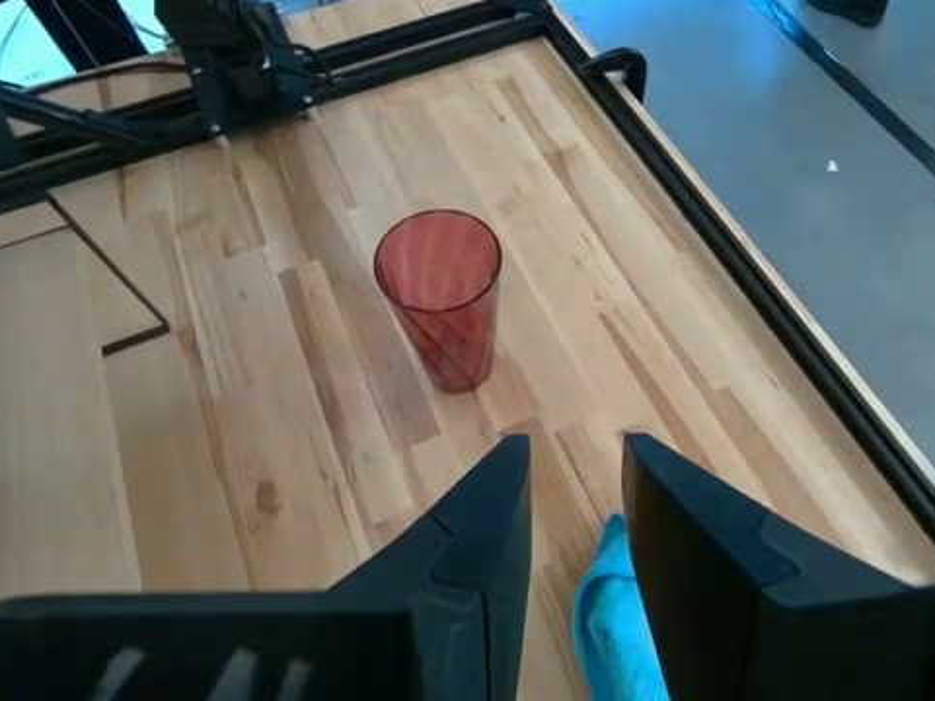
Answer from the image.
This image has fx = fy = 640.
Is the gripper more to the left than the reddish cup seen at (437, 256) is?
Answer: No.
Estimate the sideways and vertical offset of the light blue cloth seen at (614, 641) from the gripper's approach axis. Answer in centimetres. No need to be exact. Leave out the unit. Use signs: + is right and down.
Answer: (+5, +28)
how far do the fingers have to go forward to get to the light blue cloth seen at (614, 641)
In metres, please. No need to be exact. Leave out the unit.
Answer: 0.24
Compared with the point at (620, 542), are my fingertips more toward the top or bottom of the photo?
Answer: Top.
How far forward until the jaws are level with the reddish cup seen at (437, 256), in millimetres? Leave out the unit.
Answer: 386
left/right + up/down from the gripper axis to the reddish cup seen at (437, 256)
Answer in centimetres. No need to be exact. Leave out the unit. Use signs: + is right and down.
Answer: (-8, +5)
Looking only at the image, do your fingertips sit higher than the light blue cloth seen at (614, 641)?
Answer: Yes.
